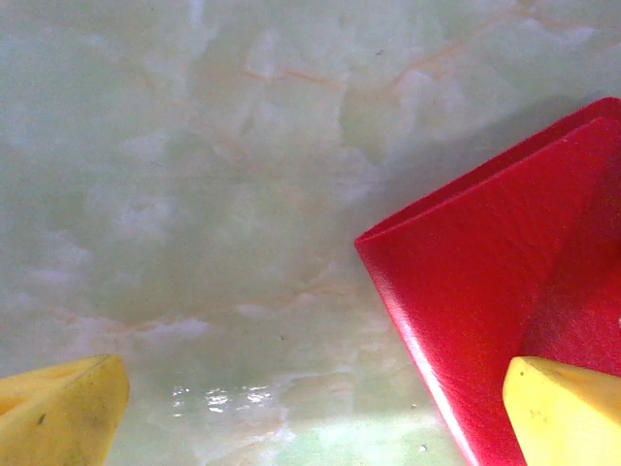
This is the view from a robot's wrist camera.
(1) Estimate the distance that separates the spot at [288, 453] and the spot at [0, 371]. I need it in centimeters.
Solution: 8.0
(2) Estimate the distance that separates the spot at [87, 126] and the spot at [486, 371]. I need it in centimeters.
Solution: 11.8
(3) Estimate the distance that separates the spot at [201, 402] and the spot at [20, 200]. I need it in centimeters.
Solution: 7.1
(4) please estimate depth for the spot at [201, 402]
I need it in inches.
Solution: 4.1
